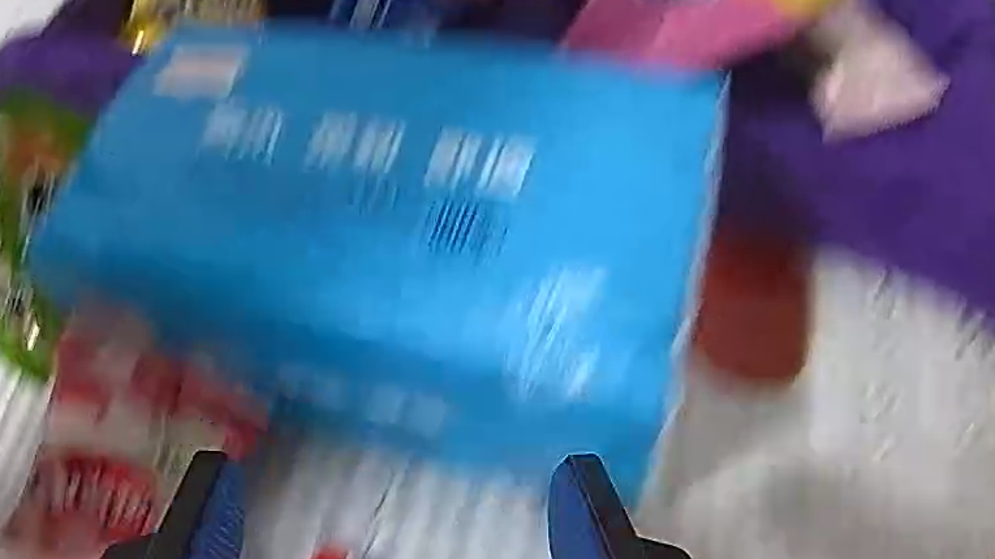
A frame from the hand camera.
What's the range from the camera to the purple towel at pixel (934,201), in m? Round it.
0.17 metres
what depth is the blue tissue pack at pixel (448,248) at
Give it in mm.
155 millimetres
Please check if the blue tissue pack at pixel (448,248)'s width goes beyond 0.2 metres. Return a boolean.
false
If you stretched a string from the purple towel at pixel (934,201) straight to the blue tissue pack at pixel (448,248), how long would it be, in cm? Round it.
13 centimetres
